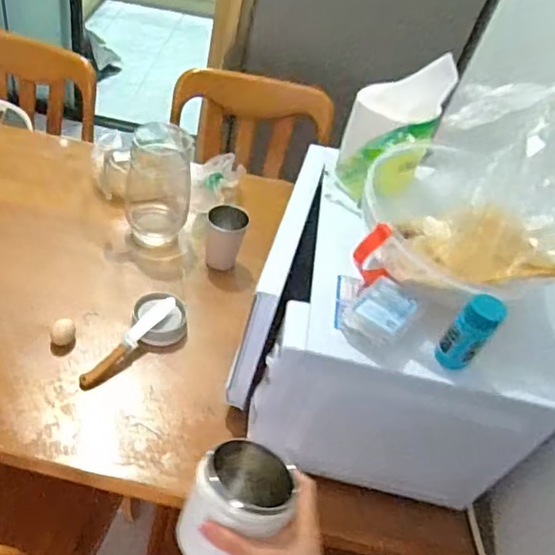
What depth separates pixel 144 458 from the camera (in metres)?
0.78

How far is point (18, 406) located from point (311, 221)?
0.51 m

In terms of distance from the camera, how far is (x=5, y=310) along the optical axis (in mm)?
906

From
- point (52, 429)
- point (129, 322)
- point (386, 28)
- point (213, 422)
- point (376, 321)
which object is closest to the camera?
point (376, 321)

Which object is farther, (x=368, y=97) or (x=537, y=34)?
(x=537, y=34)

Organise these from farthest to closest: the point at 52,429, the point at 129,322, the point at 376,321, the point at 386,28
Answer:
the point at 386,28, the point at 129,322, the point at 52,429, the point at 376,321

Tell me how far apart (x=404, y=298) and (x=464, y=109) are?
0.21 m

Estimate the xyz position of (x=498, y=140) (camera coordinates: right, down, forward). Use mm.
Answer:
(234, -141, 742)

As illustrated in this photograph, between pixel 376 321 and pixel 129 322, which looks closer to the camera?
pixel 376 321

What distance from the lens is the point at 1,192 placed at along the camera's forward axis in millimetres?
1157

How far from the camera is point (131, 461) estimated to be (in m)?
0.77

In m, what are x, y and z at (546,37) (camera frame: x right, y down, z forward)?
(0.526, -0.467, 1.432)

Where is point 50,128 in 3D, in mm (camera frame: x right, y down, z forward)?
(-615, -392, 1522)

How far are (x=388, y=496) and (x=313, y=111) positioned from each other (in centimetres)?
105.0

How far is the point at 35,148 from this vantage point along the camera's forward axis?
1.29 m

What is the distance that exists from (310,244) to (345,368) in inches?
8.64

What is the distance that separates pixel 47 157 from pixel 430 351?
97.2 centimetres

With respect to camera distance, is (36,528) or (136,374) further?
(36,528)

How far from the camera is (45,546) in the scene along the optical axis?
100.6 centimetres

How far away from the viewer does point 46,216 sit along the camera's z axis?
110.6 cm

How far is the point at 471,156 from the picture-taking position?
77.0cm

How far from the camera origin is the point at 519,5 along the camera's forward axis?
1548mm

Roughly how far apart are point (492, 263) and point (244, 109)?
3.504 ft
